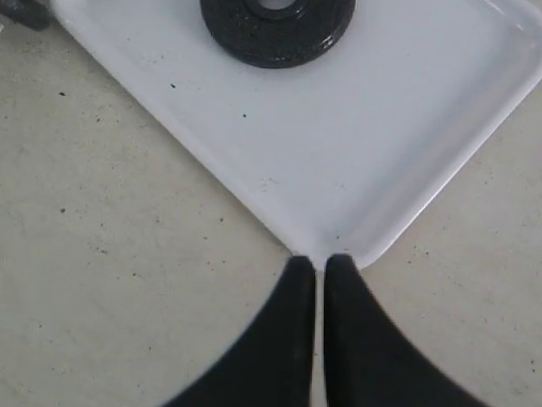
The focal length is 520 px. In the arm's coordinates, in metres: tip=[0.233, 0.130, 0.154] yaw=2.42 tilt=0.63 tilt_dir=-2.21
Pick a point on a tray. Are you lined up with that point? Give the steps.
Tray: pixel (338, 146)
Going straight down, the gripper lands at: (336, 297)
Offset right in the image ≈ 0.000 m
Offset up in the image ≈ 0.083 m
Image right, in the arm's axes = (cos(yaw), sin(yaw)) = (cos(2.42), sin(2.42)) = (-0.751, 0.661)
Image up, in the arm's axes = (-sin(yaw), cos(yaw)) = (-0.661, -0.751)
Move = offset right · image right + offset up · image up = 0.000 · (-0.751, 0.661) + 0.083 · (-0.661, -0.751) = (-0.055, -0.062) m
Target = tip + move = (0.233, 0.130) + (-0.055, -0.062) = (0.178, 0.068) m
Distance to move = √((-0.055)² + (-0.062)²) = 0.083 m
Lined up (within 0.02 m)? 0.083 ≥ 0.02, so no
